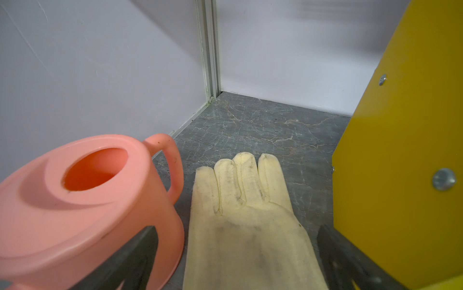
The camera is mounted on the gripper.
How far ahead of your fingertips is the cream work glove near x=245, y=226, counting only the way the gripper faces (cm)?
roughly 6.9 centimeters
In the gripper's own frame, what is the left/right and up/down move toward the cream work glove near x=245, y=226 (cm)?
right by 1.5 centimeters; down by 8.1 centimeters
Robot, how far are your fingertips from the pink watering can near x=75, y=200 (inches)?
roughly 3.8 inches
